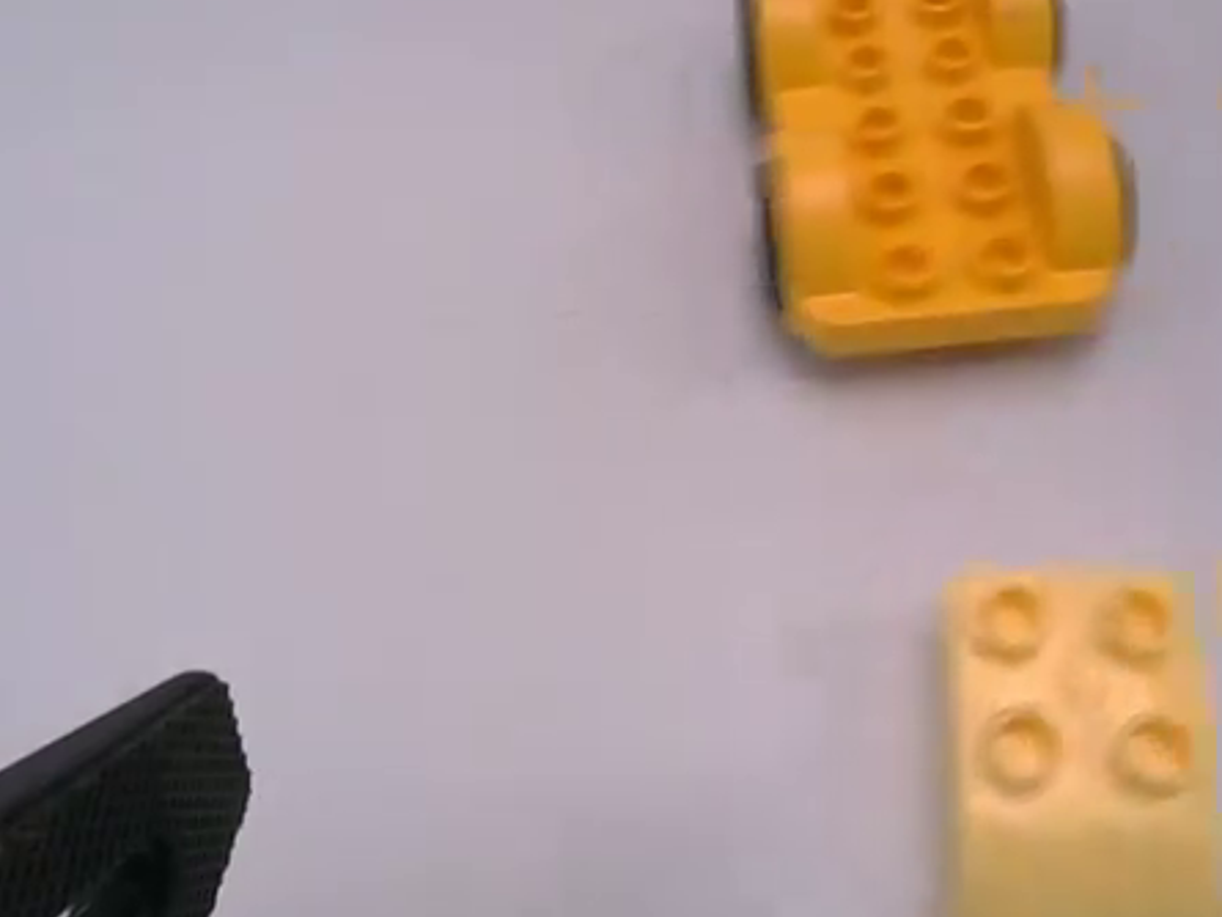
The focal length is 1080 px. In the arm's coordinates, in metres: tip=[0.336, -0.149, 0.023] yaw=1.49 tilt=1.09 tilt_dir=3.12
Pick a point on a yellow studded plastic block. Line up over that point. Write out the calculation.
Yellow studded plastic block: at (1091, 838)
Where the gripper would land: (819, 861)
Error right in the image ≈ 0.034 m
Error up in the image ≈ -0.001 m
Image right, in the arm's axes = (cos(yaw), sin(yaw)) = (cos(1.49), sin(1.49)) = (0.081, 0.997)
Image up, in the arm's axes = (-sin(yaw), cos(yaw)) = (-0.997, 0.081)
Move = error right × image right + error up × image up = 0.034 × (0.081, 0.997) + (-0.001) × (-0.997, 0.081) = (0.004, 0.034) m
Goal = tip + move = (0.336, -0.149) + (0.004, 0.034) = (0.340, -0.115) m
Distance to move = √(0.004² + 0.034²) = 0.034 m
Already lined up (within 0.02 m)? 0.034 ≥ 0.02, so no
